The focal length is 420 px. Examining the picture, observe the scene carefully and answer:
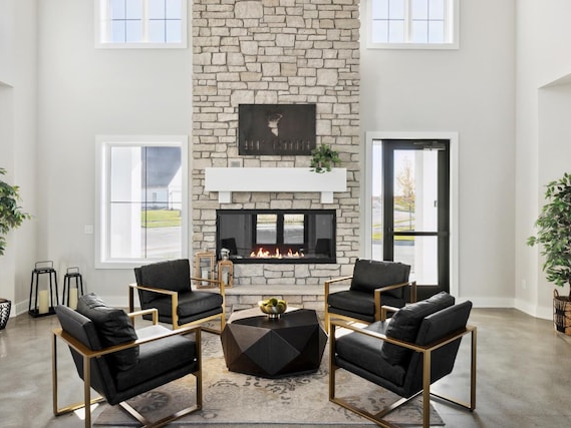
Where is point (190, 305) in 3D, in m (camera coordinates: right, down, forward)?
(-0.98, 0.94, 4.35)

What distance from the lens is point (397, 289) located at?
4.62 meters

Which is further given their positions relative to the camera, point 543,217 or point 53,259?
point 53,259

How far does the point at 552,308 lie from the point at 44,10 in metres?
7.85

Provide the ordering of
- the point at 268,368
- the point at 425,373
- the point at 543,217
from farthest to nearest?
the point at 543,217 > the point at 268,368 > the point at 425,373

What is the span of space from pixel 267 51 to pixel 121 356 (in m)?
4.50

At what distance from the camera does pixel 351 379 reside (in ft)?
11.6

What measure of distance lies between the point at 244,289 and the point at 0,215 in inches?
118

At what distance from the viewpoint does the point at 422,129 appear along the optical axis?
6.02 meters

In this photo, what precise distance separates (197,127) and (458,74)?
147 inches

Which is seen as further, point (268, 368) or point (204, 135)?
point (204, 135)

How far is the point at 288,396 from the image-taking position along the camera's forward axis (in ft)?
10.6

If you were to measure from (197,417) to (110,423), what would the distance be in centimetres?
57

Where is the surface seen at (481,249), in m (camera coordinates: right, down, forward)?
(2.77, 0.50, 6.04)

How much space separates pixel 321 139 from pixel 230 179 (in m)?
1.37

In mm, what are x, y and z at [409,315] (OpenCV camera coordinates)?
(803, 654, 2745)

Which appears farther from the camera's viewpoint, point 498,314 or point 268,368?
point 498,314

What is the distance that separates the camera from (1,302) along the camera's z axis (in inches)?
192

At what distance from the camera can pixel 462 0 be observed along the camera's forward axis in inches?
237

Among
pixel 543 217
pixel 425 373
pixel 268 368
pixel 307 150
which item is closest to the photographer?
pixel 425 373

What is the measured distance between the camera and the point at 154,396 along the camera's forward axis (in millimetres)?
3202

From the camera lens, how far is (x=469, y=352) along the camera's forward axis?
4235 millimetres

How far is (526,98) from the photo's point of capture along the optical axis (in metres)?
5.69
